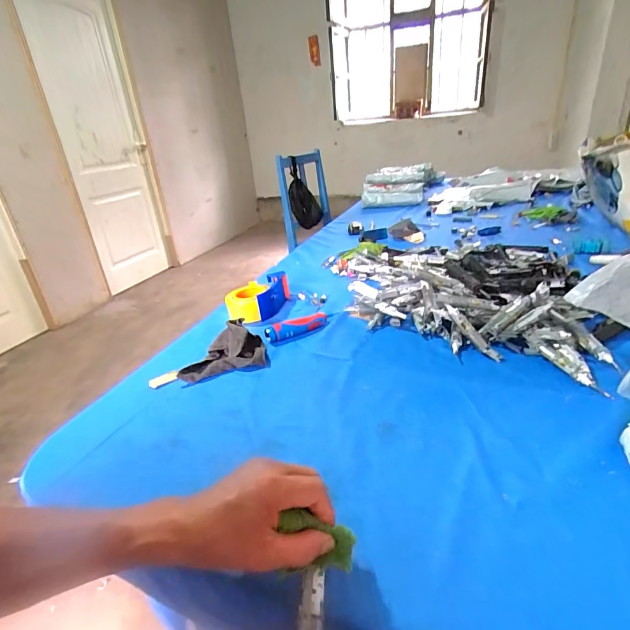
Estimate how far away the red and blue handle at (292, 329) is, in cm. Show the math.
Edges: (265, 336), (327, 318)
Real size ≈ 12.7 cm
Apparent size = √((327 − 265)² + (336 − 318)²) = 65 px
Focal length ≈ 390 px
Distance from the camera = focal length × real size ÷ apparent size = 390 × 12.7 ÷ 65 = 76.2 cm
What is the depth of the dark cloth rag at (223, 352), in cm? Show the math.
Edges: (176, 375), (267, 353)
Real size ≈ 16.3 cm
Apparent size = √((267 − 176)² + (375 − 353)²) = 94 px
Distance from the camera = focal length × real size ÷ apparent size = 390 × 16.3 ÷ 94 = 67.6 cm
